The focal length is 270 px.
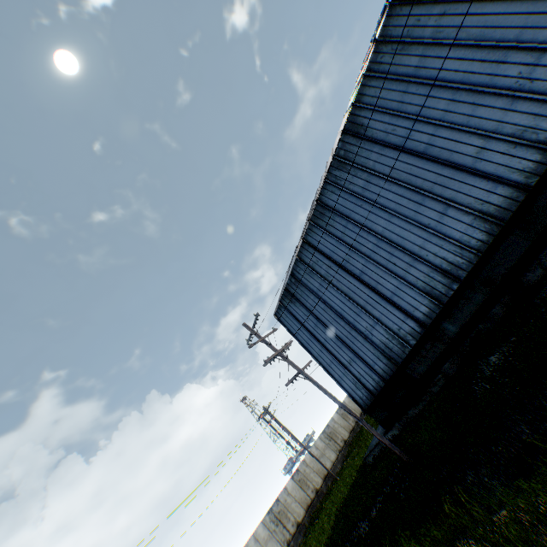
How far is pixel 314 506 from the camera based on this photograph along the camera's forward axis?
27.2 meters

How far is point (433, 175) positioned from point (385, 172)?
2.43 metres

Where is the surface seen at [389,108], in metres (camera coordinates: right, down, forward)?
(5.96, -8.51, 14.08)

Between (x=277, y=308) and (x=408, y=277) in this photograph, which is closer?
(x=408, y=277)

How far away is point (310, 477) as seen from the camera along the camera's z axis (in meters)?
29.4

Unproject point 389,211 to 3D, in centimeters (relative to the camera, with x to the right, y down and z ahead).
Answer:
(618, -331, 1460)

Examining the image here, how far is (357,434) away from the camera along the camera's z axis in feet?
109

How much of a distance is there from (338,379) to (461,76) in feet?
57.4

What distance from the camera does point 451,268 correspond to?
12820 millimetres

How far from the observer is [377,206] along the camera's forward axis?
15.2 m

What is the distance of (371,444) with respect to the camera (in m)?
18.3

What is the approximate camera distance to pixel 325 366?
19516 millimetres

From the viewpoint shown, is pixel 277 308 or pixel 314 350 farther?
pixel 277 308

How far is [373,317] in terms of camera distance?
16.1m

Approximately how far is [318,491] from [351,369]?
19525mm

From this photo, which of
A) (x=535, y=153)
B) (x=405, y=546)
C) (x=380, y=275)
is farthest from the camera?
(x=380, y=275)

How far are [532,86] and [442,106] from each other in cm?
304

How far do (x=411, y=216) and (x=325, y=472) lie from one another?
1172 inches

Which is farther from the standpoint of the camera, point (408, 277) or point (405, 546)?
point (408, 277)

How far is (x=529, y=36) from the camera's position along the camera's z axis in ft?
32.9

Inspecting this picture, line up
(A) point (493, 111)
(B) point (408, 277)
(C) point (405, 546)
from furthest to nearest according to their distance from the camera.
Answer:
(B) point (408, 277)
(A) point (493, 111)
(C) point (405, 546)

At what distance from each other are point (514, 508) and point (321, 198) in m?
16.0

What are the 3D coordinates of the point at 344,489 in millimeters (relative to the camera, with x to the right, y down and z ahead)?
(4846, 14832, 18797)
